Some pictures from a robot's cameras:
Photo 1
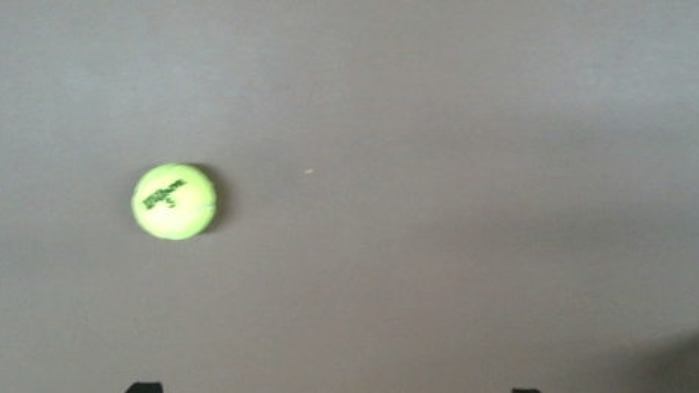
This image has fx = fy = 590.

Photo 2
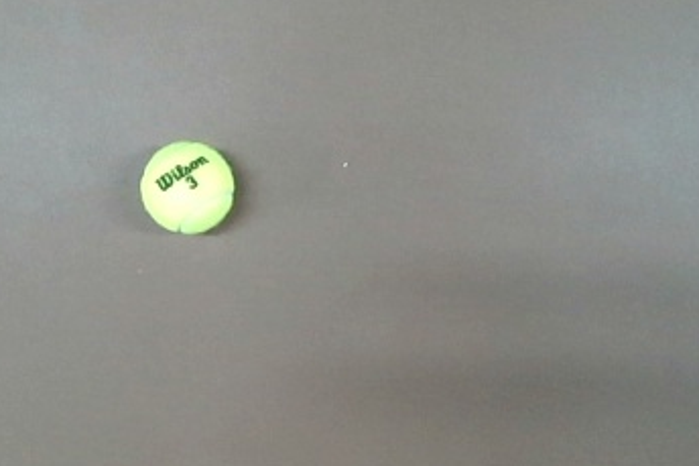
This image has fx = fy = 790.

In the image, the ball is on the left.
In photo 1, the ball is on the left.
